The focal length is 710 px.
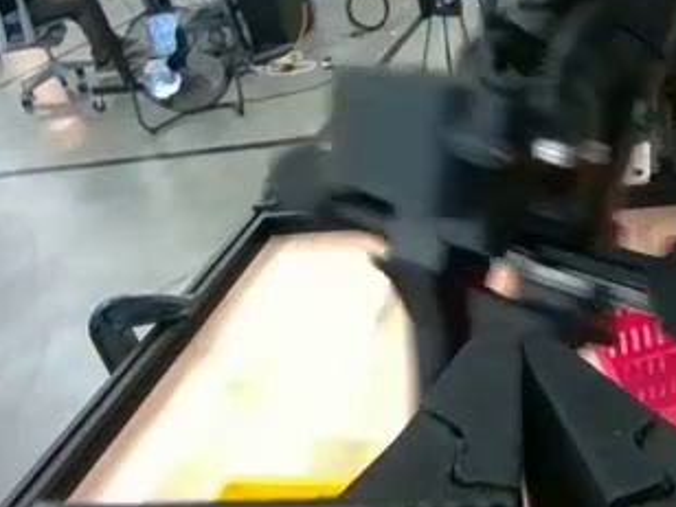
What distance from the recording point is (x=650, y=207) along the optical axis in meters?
0.54

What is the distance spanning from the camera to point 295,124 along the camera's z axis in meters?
3.74

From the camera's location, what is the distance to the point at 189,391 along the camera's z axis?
51.6 cm

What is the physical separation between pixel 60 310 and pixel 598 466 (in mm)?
2911

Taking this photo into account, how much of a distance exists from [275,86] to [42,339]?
7.163 feet

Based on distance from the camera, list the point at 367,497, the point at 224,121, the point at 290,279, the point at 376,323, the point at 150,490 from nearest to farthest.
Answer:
the point at 367,497 < the point at 150,490 < the point at 376,323 < the point at 290,279 < the point at 224,121

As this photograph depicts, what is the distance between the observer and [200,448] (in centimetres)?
46.3

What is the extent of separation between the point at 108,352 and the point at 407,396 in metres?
0.26

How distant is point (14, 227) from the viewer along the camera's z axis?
3611 mm

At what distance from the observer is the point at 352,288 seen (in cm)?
56.6

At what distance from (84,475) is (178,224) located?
2695mm

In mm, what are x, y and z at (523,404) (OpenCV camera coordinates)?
(22, 18, 81)

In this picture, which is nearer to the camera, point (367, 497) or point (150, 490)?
point (367, 497)

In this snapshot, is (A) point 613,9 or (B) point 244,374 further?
(B) point 244,374

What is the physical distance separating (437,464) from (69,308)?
2.89m

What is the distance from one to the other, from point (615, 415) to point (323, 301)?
0.49 meters

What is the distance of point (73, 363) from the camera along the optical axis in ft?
8.07

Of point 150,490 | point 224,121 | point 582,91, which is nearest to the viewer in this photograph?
point 582,91

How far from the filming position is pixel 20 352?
2628 mm

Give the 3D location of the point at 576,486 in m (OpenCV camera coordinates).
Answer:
(0.025, 0.024, 0.071)

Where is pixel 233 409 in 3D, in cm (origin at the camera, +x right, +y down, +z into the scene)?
(-6.5, 10.2, 48.7)

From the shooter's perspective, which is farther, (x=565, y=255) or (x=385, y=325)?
(x=385, y=325)

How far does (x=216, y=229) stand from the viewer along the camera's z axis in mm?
2979
